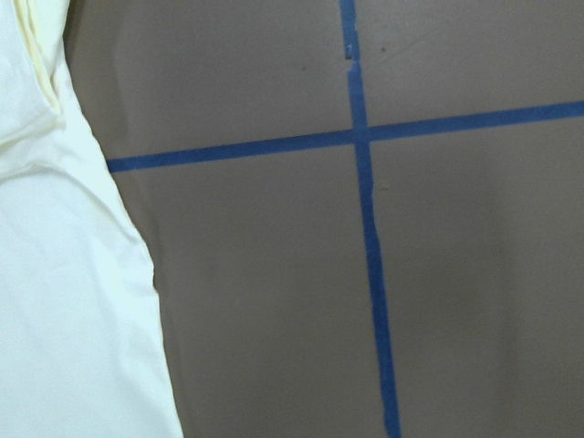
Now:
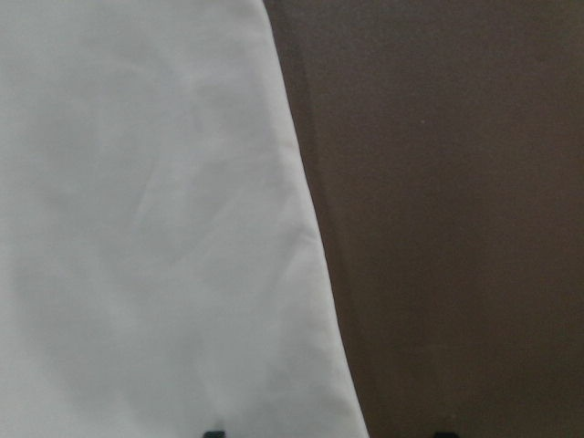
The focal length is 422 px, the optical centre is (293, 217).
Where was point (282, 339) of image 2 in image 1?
out of view
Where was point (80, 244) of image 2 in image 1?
out of view
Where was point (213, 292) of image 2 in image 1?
out of view
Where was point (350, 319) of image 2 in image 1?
out of view
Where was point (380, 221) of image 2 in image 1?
out of view
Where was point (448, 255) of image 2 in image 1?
out of view
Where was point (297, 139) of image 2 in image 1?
out of view
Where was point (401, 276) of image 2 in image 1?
out of view
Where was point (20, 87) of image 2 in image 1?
out of view
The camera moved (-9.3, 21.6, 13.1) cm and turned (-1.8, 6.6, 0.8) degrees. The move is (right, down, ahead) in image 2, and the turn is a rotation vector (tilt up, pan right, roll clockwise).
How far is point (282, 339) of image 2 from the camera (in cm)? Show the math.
Match in image 1: out of view, so can't triangulate
Estimated depth ≈ 14.4 cm
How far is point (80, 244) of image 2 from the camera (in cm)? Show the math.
Match in image 1: out of view, so can't triangulate
Estimated depth ≈ 14.6 cm
